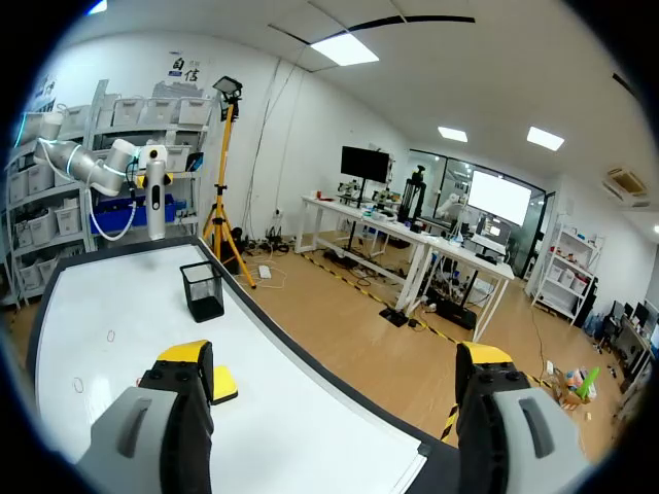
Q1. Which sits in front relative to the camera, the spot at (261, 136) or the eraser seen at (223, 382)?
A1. The eraser seen at (223, 382).

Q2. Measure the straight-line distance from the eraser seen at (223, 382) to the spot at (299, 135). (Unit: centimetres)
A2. 316.9 centimetres.

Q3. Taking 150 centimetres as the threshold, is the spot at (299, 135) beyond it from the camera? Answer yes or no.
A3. Yes.

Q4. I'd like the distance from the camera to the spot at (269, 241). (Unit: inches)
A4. 112.1 inches.

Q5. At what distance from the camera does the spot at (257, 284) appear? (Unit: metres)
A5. 1.928 metres.

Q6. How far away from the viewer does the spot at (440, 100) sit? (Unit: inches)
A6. 96.7 inches.

